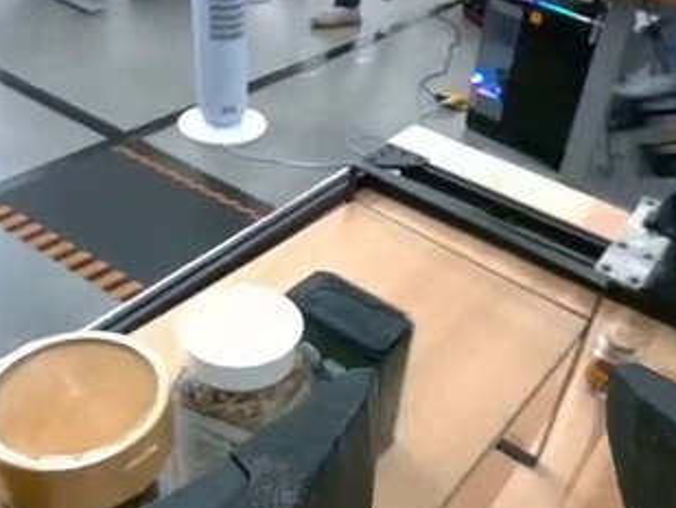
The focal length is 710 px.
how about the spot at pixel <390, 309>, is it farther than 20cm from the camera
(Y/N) Y
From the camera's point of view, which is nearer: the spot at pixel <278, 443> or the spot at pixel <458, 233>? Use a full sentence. Between the spot at pixel <458, 233> and the spot at pixel <278, 443>, the nearer to the camera turns out to be the spot at pixel <278, 443>.
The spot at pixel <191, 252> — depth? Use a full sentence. From where the picture was taken, the spot at pixel <191, 252> is about 203.8cm away.
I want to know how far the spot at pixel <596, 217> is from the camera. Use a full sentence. The spot at pixel <596, 217> lies at roughly 81.6cm from the camera.
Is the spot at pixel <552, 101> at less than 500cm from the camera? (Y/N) Y
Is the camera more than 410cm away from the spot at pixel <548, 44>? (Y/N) N
